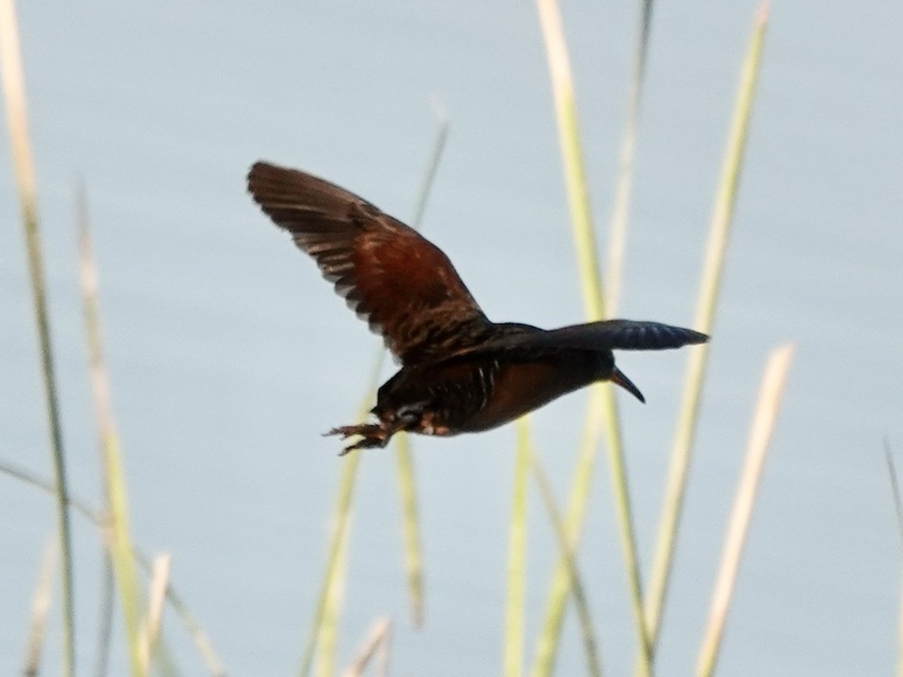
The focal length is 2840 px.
The virginia rail near 441,321 and the grass stalk near 703,323 are 0.4 feet apart.
The point at 414,337 lies at a distance from the point at 304,190 of about 0.3 feet.
The range from the camera to the grass stalk near 703,323 is 4.2 feet.
